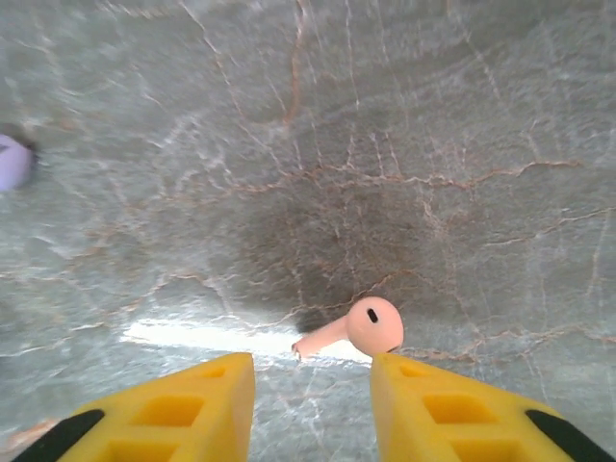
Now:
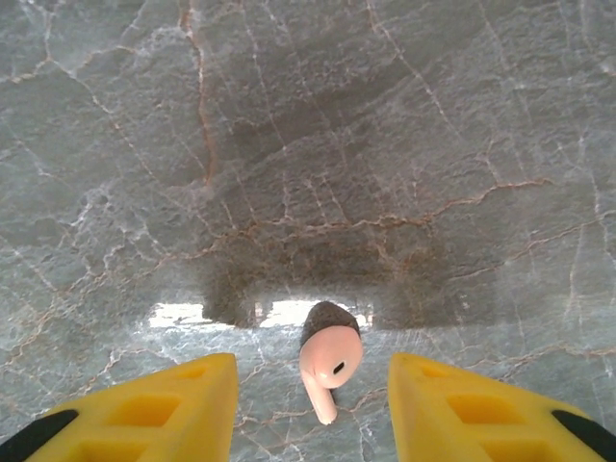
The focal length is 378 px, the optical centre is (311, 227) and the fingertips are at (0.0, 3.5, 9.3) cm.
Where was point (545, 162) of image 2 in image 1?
[580, 146]
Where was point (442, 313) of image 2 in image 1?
[473, 277]
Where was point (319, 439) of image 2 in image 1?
[337, 396]
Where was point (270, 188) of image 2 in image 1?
[339, 136]
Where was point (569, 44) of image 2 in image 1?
[607, 48]
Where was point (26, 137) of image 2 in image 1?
[141, 63]
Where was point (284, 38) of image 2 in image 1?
[374, 10]
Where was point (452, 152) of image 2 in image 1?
[500, 126]
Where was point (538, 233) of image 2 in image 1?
[568, 211]
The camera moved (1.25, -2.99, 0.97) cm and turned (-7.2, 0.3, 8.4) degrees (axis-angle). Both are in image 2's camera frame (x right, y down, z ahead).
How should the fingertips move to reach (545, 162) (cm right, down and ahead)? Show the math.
In image 1: (580, 146)
Lens distortion: small
Corrected for the turn = (580, 146) rotated by (7.2, -0.3, -8.4) degrees = (570, 55)
Disparity in y = 55 − 162 = -107 px
Pixels from centre = 55 − 227 = -172 px
Depth = (focal length × move down − pixels from centre × move ahead) / disparity = (378 × (-2.99) − (-172) × 0.97) / (-107) = (-1130.22 − (-166.84)) / (-107) = -963.38 / (-107) = 9.0 cm
Right of the camera = (x − centre x) × depth / focal length = (545 − 311) × 9.0 / 378 = 5.6 cm
Down from the camera = (y − centre y) × depth / focal length = (162 − 227) × 9.0 / 378 = -1.5 cm
Offset = (right, down, depth) − fingertips = (5.6, -1.5, 9.0) − (0.0, 3.5, 9.3) = (5.6, -5.0, -0.3) cm
Would closing now pinch that exact spot? no
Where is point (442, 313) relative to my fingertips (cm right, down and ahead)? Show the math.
In image 1: (473, 277)
Lens distortion: small
Corrected for the turn = (473, 277) rotated by (7.2, -0.3, -8.4) degrees = (472, 206)
Disparity in y = 206 − 313 = -107 px
Pixels from centre = 206 − 227 = -21 px
Depth = (focal length × move down − pixels from centre × move ahead) / disparity = (378 × (-2.99) − (-21) × 0.97) / (-107) = (-1130.22 − (-20.37)) / (-107) = -1109.85 / (-107) = 10.4 cm
Right of the camera = (x − centre x) × depth / focal length = (442 − 311) × 10.4 / 378 = 3.6 cm
Down from the camera = (y − centre y) × depth / focal length = (313 − 227) × 10.4 / 378 = 2.4 cm
Offset = (right, down, depth) − fingertips = (3.6, 2.4, 10.4) − (0.0, 3.5, 9.3) = (3.6, -1.1, 1.1) cm
Would closing now pinch that exact spot? maybe
